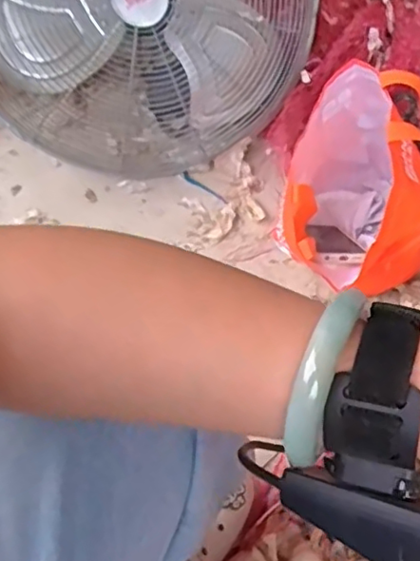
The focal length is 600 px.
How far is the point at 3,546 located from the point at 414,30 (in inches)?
37.14

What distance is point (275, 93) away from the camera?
96.9 centimetres

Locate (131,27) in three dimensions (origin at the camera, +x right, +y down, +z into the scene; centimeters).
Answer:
(-10.7, -36.0, 87.1)

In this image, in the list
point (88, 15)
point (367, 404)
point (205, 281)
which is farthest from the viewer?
point (88, 15)

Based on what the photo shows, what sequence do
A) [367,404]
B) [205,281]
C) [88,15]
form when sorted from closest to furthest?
[367,404], [205,281], [88,15]

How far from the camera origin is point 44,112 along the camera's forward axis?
1.153 meters

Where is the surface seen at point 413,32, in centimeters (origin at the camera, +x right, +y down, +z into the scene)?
(33.6, -40.9, 94.6)

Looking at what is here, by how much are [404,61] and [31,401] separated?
2.649 feet

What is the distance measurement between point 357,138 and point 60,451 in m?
0.715

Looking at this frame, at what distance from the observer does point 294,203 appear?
29.24 inches

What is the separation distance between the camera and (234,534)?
638 millimetres

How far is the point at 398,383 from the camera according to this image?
0.688ft

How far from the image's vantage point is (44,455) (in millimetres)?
297

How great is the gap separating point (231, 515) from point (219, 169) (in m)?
0.587

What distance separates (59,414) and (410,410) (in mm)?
145

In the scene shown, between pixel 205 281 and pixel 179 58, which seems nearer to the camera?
pixel 205 281

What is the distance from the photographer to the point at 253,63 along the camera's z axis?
0.938 m

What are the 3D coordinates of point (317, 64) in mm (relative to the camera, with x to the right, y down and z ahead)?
(180, -357, 968)

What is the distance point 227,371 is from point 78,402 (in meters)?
0.065

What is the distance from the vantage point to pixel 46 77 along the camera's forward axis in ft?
2.990

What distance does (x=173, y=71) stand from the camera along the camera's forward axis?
1011mm

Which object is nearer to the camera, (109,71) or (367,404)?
(367,404)
